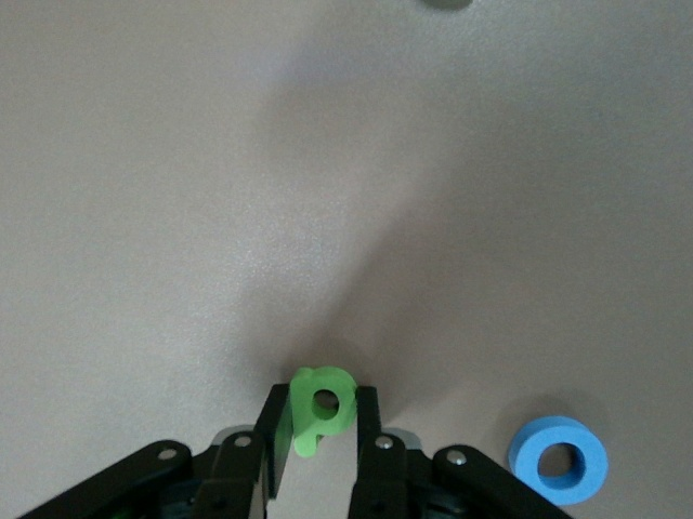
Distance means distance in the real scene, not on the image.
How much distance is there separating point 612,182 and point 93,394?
0.210 meters

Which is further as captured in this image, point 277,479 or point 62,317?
point 62,317

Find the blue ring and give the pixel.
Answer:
[560, 462]

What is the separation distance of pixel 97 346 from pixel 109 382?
0.015m

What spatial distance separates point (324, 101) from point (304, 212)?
3.9 centimetres

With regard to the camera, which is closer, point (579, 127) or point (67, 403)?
point (579, 127)

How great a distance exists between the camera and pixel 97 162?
0.152 meters

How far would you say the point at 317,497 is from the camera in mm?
168

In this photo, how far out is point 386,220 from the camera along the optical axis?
0.489 feet

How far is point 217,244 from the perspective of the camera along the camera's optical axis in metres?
0.154

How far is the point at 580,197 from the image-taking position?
0.144 meters

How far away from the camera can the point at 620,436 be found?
156mm

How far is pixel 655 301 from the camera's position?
14.8 cm

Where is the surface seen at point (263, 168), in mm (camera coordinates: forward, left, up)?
(149, 31, 34)

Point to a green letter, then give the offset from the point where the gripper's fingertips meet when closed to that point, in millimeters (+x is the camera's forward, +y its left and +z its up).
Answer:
(322, 407), offset (-5, 0, 8)

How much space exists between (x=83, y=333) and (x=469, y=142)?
0.162 metres

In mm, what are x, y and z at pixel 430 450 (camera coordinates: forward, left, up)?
(162, -31, -72)

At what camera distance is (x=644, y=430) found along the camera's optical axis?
15.5cm

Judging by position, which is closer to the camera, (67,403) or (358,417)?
(358,417)
